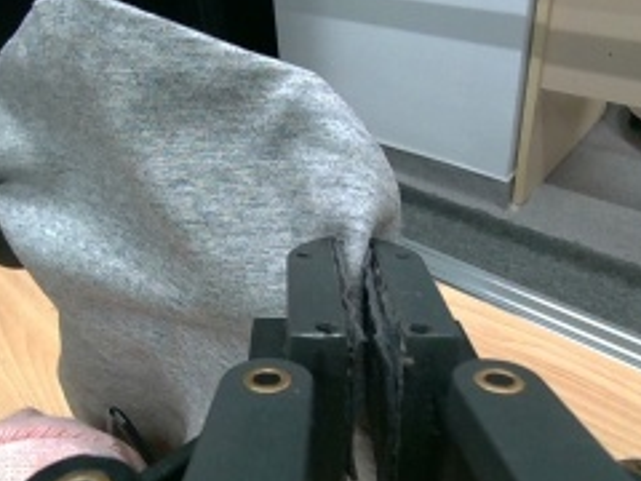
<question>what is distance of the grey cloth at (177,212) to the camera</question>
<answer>That's 5.4 in.</answer>
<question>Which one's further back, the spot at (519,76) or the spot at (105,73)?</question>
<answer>The spot at (519,76) is further away.</answer>
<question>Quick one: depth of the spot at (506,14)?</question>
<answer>That's 48.9 in.</answer>
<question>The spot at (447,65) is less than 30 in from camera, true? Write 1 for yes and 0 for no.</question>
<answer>0</answer>
